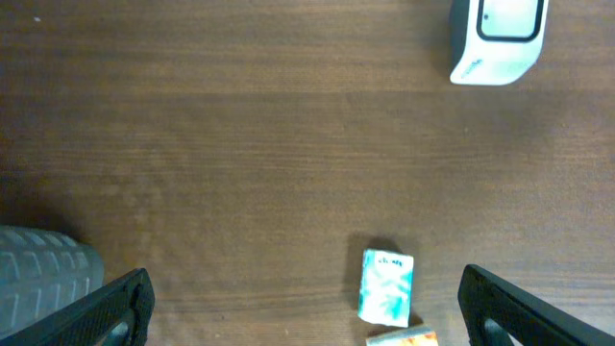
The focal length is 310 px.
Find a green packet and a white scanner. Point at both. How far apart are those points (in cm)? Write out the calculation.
Green packet: pixel (385, 292), depth: about 34.0 cm
White scanner: pixel (496, 25), depth: about 35.5 cm
Offset across the image: about 32.8 cm
Depth offset = 35.5 - 34.0 = 1.5 cm
Distance = sqrt(offset across the image^2 + depth offset^2) = sqrt(32.8^2 + 1.5^2) = 32.8 cm
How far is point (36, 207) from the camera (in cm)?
37.7
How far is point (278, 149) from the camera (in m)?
0.40
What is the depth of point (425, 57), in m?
0.42
